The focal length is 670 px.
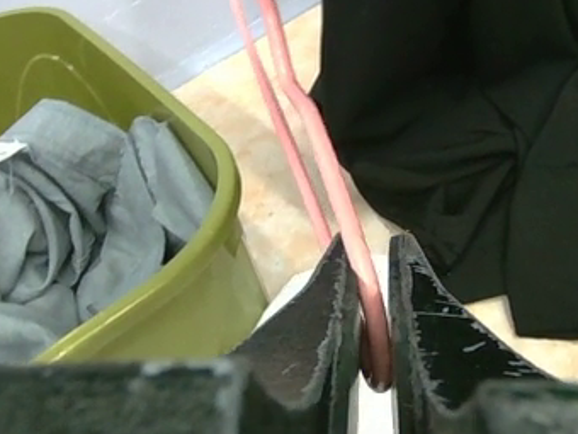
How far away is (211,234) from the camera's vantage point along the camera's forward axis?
316 mm

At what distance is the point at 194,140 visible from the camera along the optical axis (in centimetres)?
38.4

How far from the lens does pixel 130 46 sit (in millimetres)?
728

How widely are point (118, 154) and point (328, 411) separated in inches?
15.71

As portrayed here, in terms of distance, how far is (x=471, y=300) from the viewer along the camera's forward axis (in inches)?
17.37

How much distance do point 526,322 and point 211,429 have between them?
408 millimetres

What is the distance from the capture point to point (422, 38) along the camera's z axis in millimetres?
445

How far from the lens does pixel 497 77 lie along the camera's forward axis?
509 millimetres

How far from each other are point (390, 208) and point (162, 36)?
1.218 feet

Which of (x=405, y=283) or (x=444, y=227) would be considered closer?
(x=405, y=283)

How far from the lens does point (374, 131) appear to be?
49.7 cm

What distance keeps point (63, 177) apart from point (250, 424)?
43.3cm

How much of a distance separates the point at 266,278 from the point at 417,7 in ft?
0.751

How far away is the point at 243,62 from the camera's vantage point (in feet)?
2.416

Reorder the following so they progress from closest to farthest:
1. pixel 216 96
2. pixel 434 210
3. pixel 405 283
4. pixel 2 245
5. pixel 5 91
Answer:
pixel 405 283 < pixel 2 245 < pixel 434 210 < pixel 5 91 < pixel 216 96

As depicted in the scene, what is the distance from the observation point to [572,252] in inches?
16.76

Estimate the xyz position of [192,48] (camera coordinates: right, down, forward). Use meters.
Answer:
(-0.108, -0.193, 0.766)

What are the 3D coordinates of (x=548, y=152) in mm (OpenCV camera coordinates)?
(193, -48, 472)

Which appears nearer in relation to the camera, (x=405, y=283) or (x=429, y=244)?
(x=405, y=283)

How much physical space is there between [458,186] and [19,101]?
385mm

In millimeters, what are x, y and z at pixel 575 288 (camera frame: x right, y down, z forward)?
(184, 46, 412)

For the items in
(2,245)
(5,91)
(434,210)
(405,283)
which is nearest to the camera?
(405,283)

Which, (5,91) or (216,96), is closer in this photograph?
(5,91)
